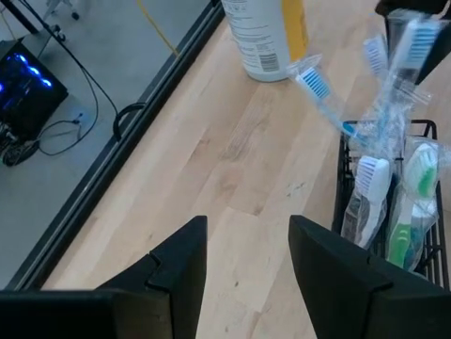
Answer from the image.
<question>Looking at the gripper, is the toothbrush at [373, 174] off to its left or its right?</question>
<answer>right</answer>
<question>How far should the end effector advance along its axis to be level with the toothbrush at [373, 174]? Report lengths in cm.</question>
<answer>5.8 centimeters</answer>
